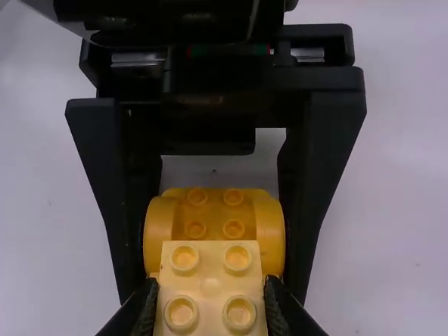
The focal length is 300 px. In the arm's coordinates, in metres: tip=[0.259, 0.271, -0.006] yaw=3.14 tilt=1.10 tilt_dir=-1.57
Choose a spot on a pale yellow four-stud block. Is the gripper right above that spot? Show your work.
Pale yellow four-stud block: pixel (210, 303)
Spot straight below the gripper: (212, 293)
Offset right in the picture ≈ 0.000 m
Offset up in the picture ≈ -0.005 m
Picture right, in the arm's axes = (cos(yaw), sin(yaw)) = (cos(3.14), sin(3.14)) = (-1.000, 0.002)
Picture up, in the arm's axes = (-sin(yaw), cos(yaw)) = (-0.002, -1.000)
Move = offset right × picture right + offset up × picture up = 0.000 × (-1.000, 0.002) + (-0.005) × (-0.002, -1.000) = (0.000, 0.005) m
Target = tip + move = (0.259, 0.271) + (0.000, 0.005) = (0.259, 0.276) m
Distance to move = √(0.000² + 0.005²) = 0.005 m
Lined up (within 0.02 m)? 0.005 < 0.02, so yes
